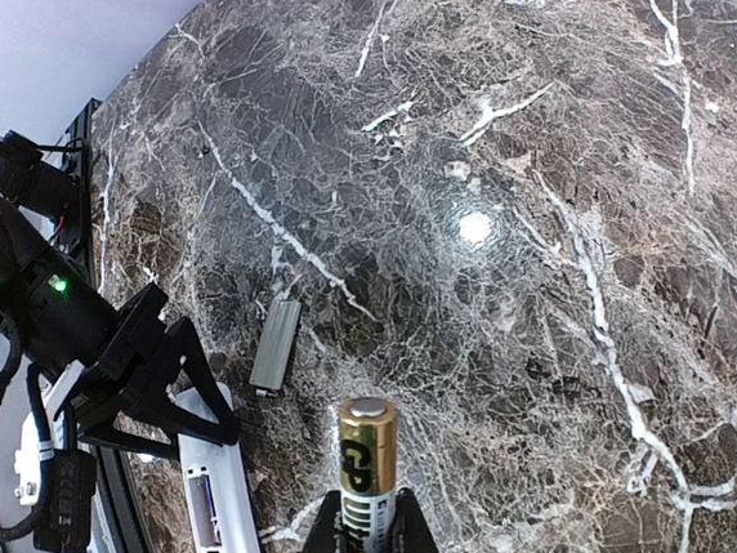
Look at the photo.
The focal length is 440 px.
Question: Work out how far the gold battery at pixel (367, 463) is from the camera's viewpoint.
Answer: 0.071 m.

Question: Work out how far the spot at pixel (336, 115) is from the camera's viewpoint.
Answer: 0.306 m.

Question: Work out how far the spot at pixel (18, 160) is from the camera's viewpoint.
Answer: 0.370 m.

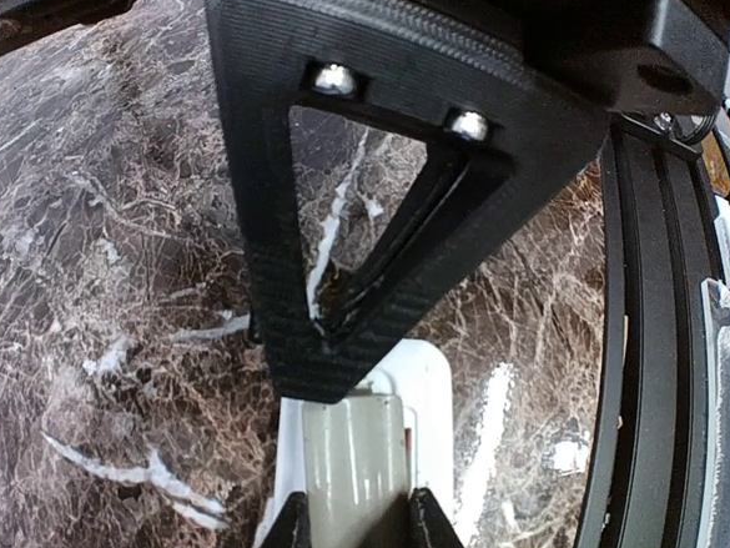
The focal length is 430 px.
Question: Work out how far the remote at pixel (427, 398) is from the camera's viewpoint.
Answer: 0.123 m.

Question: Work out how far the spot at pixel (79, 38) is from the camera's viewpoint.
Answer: 0.242 m.

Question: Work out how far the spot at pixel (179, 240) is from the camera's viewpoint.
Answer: 0.155 m.

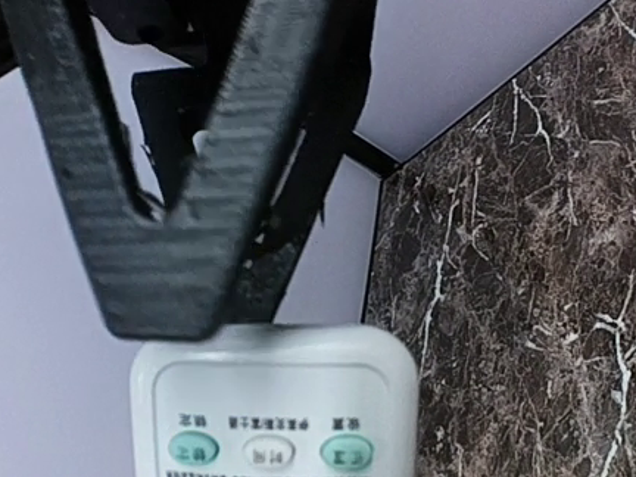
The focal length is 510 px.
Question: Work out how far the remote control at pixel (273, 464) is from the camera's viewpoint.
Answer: 0.075 m.

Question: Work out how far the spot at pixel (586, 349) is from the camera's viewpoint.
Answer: 0.374 m.

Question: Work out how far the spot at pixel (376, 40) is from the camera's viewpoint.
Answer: 0.733 m.

